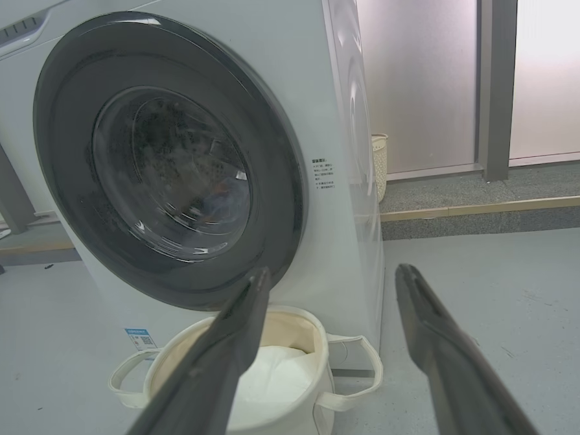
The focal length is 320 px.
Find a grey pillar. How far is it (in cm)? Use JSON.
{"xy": [493, 88], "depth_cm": 110.6}
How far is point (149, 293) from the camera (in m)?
0.620
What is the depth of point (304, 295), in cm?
59.6
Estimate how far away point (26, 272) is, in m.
1.545
